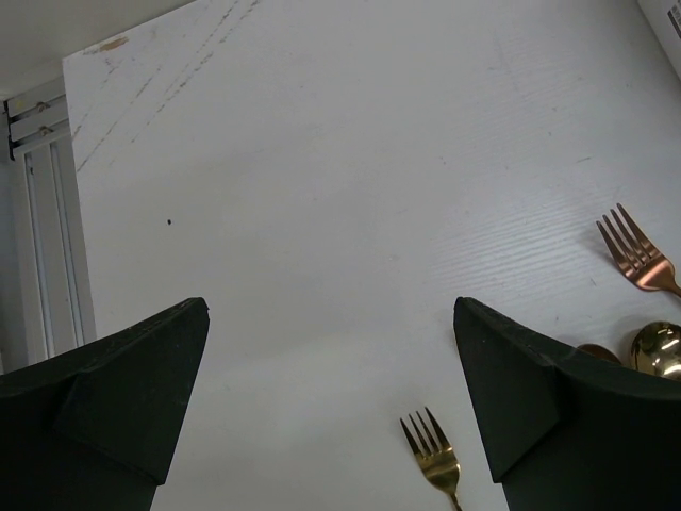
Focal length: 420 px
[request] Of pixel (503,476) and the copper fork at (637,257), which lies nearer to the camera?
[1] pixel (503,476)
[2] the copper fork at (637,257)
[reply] [1] pixel (503,476)
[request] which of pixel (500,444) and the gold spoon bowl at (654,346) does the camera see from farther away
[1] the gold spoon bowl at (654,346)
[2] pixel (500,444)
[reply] [1] the gold spoon bowl at (654,346)
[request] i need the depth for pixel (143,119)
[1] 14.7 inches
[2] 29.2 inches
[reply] [1] 14.7 inches
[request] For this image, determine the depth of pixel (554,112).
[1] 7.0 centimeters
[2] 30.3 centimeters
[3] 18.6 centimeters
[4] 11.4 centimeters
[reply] [2] 30.3 centimeters
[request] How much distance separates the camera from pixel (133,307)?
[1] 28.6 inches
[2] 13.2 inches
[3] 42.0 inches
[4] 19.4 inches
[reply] [2] 13.2 inches
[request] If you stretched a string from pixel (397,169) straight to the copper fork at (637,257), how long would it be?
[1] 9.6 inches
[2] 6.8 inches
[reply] [2] 6.8 inches
